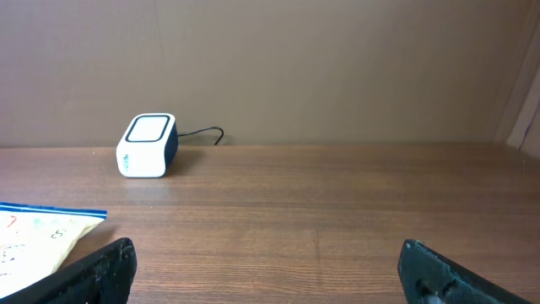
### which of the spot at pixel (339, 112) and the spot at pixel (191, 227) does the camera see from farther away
The spot at pixel (339, 112) is further.

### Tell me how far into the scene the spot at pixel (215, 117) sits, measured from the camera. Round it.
It's 62 centimeters away.

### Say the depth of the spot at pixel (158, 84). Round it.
The depth is 59 centimeters.

